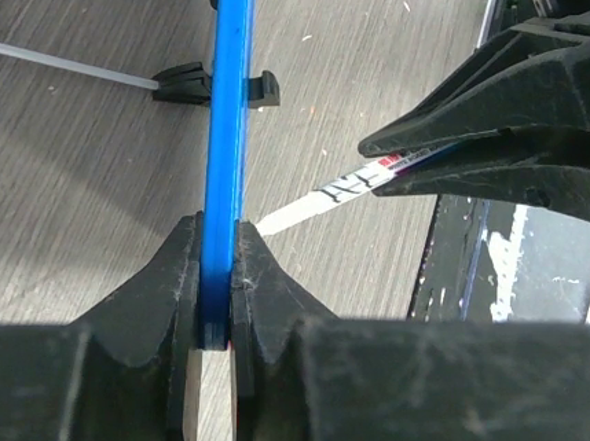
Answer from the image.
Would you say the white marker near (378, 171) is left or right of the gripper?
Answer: right
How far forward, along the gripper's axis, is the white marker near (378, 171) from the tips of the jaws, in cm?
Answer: 7.2
